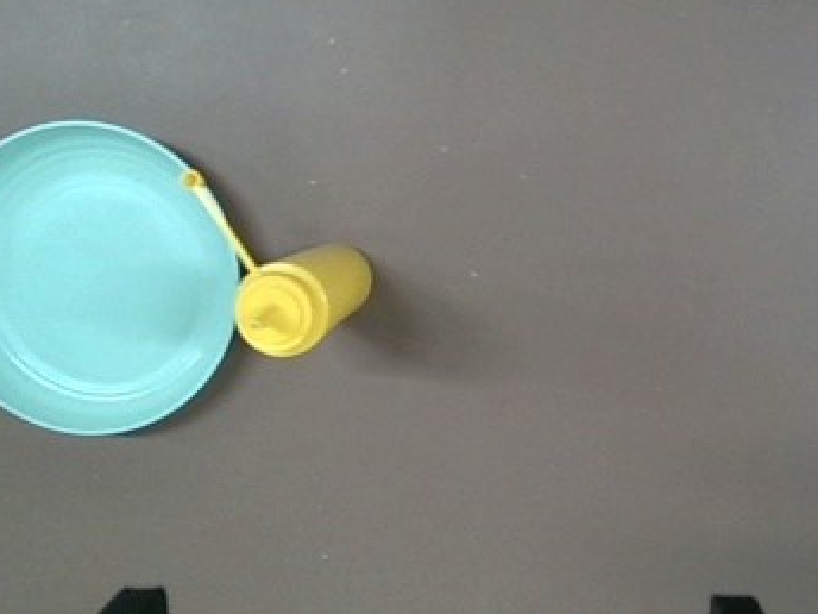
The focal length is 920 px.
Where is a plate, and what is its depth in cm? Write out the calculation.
Position in the image: (82, 270)
Endpoints: (4, 142), (155, 420)
Span in the image = √((155 - 4)² + (420 - 142)²) = 316 px
True span ≈ 19.7 cm
Depth = focal length × true span / span in the image = 920 × 19.7 / 316 = 57.4 cm
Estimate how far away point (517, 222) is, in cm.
58.9
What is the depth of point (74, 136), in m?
0.571
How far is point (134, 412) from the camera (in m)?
0.588
